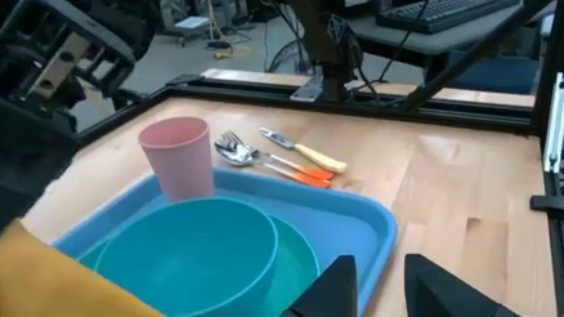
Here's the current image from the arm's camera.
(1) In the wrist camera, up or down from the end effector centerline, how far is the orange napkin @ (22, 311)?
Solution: 6.2 cm down
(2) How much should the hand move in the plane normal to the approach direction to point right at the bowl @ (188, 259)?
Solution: 15.8 cm left; 14.6 cm down
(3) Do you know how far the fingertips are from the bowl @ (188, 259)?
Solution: 34.5 cm
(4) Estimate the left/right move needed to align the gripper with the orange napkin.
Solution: 15.8 cm left
